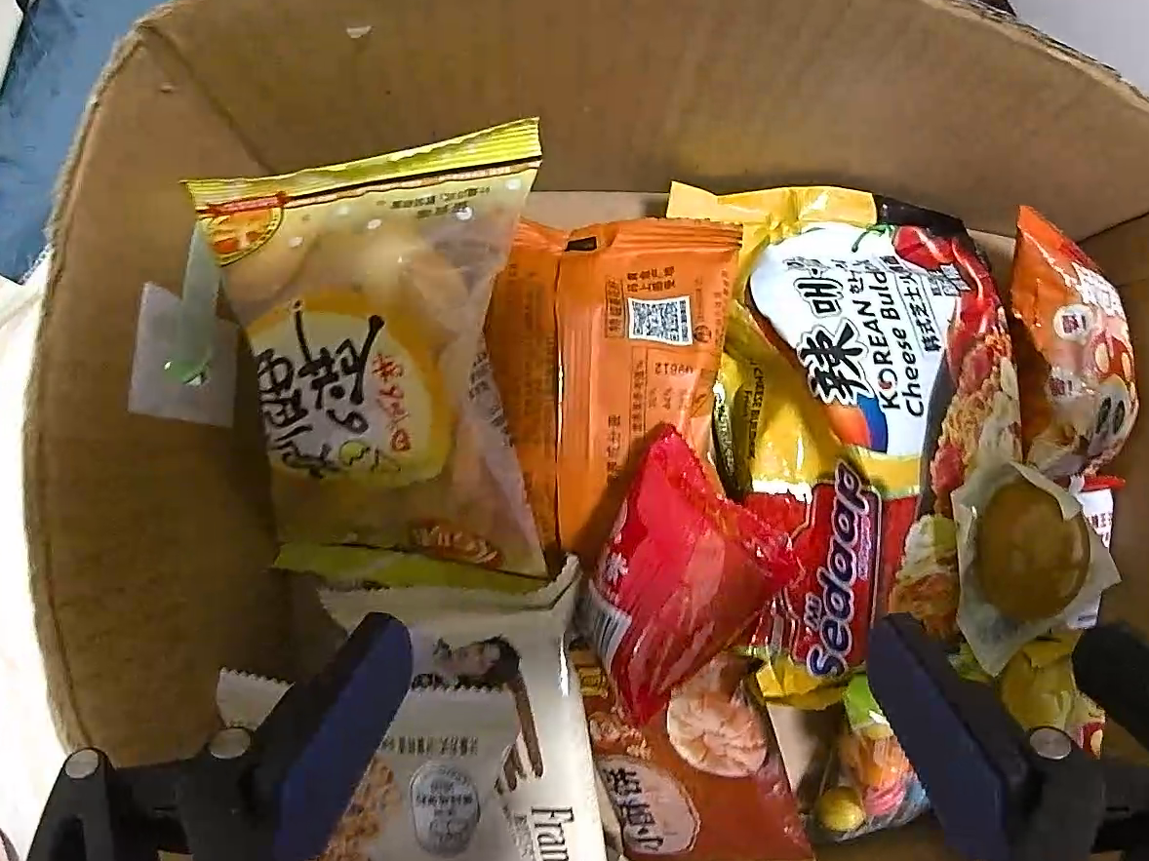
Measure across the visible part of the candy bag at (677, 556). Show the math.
Actual size ≈ 5.2 cm
Edges: (593, 644), (729, 502)
Size in the image = √((729 − 593)² + (644 − 502)²) = 197 px
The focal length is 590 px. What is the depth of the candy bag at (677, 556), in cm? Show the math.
Distance from the camera = focal length × actual size ÷ size in the image = 590 × 5.2 ÷ 197 = 15.6 cm
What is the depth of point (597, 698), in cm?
16.2
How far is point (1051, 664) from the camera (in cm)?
15.5
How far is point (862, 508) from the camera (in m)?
0.164
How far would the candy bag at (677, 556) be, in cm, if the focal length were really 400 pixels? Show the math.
Distance from the camera = focal length × actual size ÷ size in the image = 400 × 5.2 ÷ 197 = 10.6 cm
